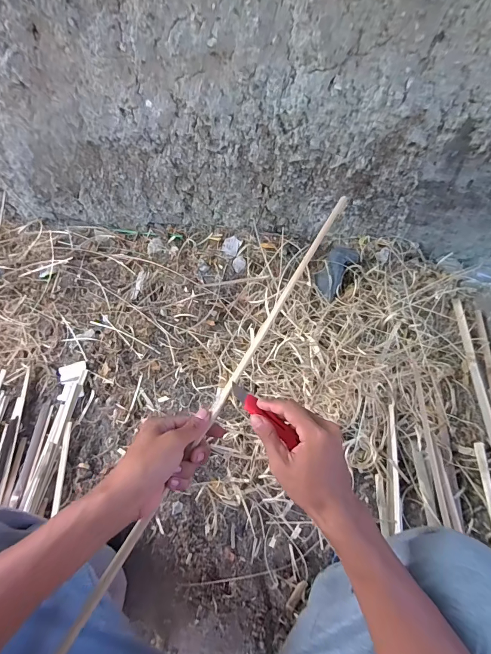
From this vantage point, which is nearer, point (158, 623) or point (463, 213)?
point (158, 623)

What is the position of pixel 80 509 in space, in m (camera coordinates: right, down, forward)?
(-0.149, 0.165, 0.313)

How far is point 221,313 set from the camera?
1.055 m

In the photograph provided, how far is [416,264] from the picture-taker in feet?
3.744

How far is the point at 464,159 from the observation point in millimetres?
951

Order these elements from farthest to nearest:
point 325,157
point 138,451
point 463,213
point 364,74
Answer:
point 463,213 > point 325,157 > point 364,74 > point 138,451

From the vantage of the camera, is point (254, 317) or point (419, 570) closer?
point (419, 570)

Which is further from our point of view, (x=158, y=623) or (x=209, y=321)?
(x=209, y=321)

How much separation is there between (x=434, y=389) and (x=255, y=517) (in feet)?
1.894

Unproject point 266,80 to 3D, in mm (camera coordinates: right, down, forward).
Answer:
(50, -584, 817)

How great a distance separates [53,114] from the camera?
907 mm

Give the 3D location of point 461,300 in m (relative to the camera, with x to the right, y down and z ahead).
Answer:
(0.649, -0.080, 1.039)

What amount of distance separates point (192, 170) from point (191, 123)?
13.0cm

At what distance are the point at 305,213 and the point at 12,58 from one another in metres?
0.832

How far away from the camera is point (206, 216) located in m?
1.136

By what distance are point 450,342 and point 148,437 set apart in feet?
3.119

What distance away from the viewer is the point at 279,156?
951 millimetres

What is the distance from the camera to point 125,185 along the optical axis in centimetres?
106.3

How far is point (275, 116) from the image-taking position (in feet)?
2.861

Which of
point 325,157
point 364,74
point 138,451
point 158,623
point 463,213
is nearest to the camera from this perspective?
point 138,451

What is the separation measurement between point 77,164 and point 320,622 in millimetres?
1175

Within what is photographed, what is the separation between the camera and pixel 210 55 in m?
0.787

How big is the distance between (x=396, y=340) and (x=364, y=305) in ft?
0.448
